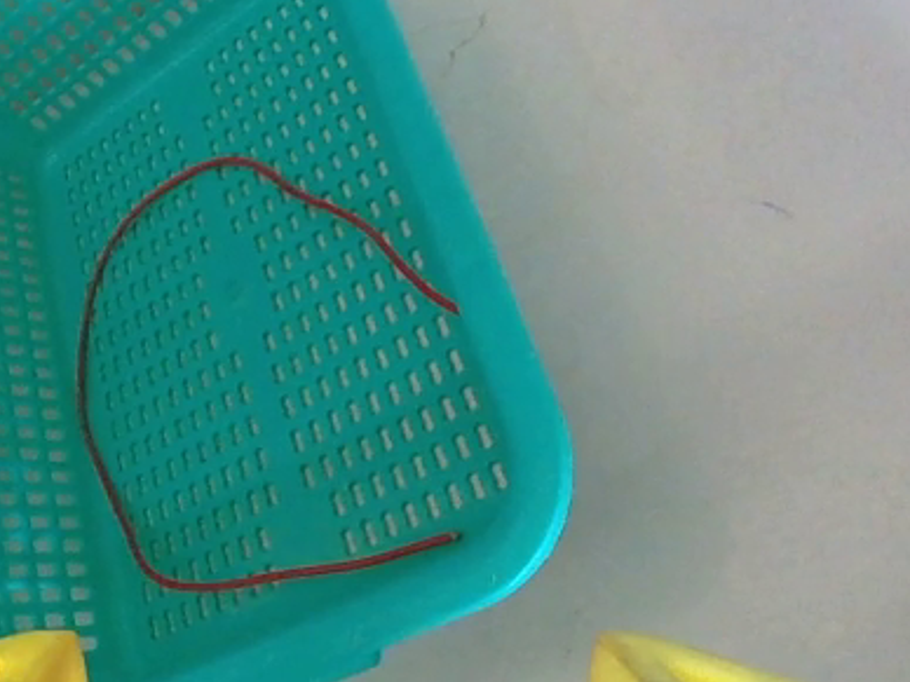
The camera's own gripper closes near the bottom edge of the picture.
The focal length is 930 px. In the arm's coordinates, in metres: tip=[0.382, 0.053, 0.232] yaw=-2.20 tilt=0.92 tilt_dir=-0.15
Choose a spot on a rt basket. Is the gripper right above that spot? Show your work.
Rt basket: pixel (158, 3)
Spot straight below the gripper: (720, 662)
Gap right in the picture ≈ -0.209 m
Gap up in the picture ≈ 0.296 m
Picture right, in the arm's axes = (cos(yaw), sin(yaw)) = (cos(-2.20), sin(-2.20)) = (-0.589, -0.808)
Picture up, in the arm's axes = (-sin(yaw), cos(yaw)) = (0.808, -0.589)
Move = gap right · picture right + gap up · picture up = -0.209 · (-0.589, -0.808) + 0.296 · (0.808, -0.589) = (0.362, -0.005) m
Goal = tip + move = (0.382, 0.053) + (0.362, -0.005) = (0.744, 0.048) m
Distance to move = √(0.362² + (-0.005)²) = 0.362 m
Lined up (within 0.02 m)? 0.362 ≥ 0.02, so no
